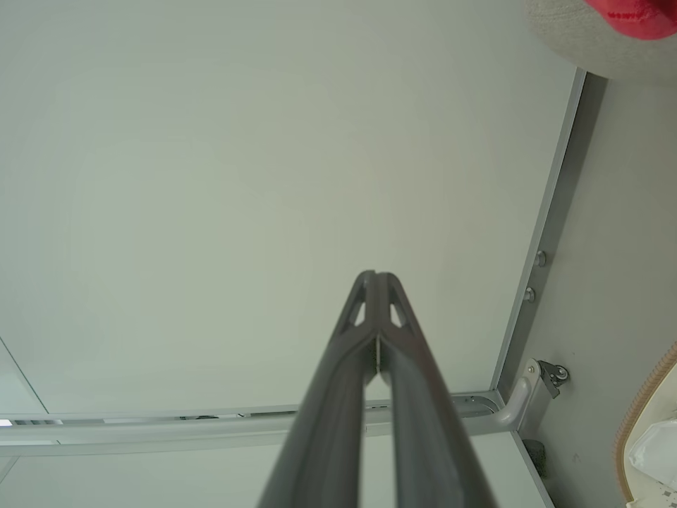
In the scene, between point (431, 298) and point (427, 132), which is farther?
point (431, 298)

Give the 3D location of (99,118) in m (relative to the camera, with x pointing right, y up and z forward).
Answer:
(-0.394, 0.224, 0.584)

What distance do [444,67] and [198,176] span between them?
463 millimetres

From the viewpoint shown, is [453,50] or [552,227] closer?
[453,50]

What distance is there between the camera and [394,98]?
0.575m

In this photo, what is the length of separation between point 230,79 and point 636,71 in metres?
0.536

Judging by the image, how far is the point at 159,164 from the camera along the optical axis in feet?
2.039

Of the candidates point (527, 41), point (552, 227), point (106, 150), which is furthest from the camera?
point (552, 227)

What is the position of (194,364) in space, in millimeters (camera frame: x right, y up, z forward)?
(-340, -264, 846)

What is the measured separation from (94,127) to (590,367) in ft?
3.278

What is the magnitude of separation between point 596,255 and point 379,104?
49.4cm

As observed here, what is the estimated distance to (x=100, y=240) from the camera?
685 millimetres

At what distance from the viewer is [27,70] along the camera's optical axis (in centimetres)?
54.8

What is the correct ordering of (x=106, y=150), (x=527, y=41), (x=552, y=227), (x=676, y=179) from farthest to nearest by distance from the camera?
(x=552, y=227)
(x=106, y=150)
(x=527, y=41)
(x=676, y=179)

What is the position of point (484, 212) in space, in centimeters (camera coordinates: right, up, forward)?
(29.2, 8.2, 67.0)

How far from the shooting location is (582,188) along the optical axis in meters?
0.648

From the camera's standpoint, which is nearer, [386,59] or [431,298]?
[386,59]

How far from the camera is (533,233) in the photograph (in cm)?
69.2

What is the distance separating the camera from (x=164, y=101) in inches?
22.73

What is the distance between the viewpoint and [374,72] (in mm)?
557

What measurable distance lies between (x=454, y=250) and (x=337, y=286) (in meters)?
0.260

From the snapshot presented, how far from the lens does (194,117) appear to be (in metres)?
0.590

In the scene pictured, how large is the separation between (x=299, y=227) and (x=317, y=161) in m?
0.134
